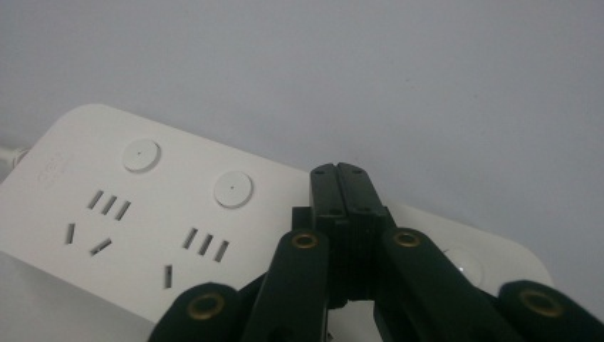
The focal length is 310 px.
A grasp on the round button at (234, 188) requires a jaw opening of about 14 millimetres.
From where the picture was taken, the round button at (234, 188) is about 115 millimetres away.
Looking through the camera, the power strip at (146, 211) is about 114 millimetres away.
